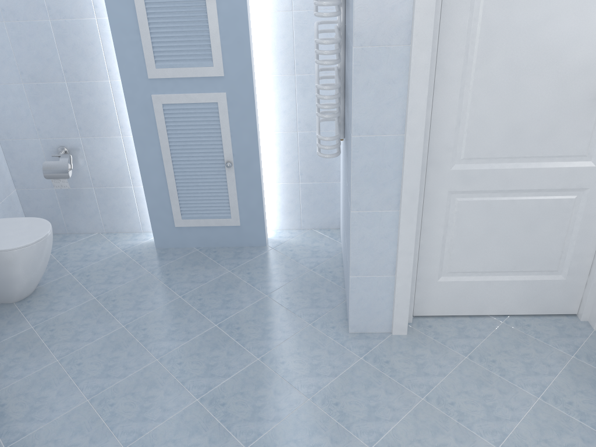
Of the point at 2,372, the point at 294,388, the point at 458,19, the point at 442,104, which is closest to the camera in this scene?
the point at 458,19

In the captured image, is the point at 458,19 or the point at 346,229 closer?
the point at 458,19

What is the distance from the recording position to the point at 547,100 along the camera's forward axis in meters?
2.03

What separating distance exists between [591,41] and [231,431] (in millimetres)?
2017

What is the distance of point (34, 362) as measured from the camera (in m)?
2.41

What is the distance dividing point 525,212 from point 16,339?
2.49m

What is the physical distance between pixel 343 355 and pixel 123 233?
1813 mm

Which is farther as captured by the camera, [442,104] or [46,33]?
[46,33]

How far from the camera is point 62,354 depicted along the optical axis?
2.45 meters

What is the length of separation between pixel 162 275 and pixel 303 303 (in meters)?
0.87

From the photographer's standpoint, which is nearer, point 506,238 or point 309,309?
point 506,238

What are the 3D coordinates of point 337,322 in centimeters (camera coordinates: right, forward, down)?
(20, 257, 49)

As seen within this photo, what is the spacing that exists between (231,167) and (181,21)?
808 mm

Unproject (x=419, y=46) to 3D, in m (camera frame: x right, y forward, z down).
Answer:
(0.43, 1.81, -0.62)

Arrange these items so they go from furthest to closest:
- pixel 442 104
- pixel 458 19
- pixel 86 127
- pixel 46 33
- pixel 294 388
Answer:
1. pixel 86 127
2. pixel 46 33
3. pixel 294 388
4. pixel 442 104
5. pixel 458 19

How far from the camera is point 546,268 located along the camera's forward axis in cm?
242

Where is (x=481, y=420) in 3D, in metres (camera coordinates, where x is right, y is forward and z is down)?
(0.72, 2.03, 0.77)

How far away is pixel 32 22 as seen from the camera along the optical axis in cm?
278

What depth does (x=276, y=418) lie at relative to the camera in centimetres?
208

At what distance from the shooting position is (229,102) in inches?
109

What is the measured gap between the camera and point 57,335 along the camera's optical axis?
2.56 m

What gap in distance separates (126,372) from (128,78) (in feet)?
4.90

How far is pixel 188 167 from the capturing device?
2965 mm
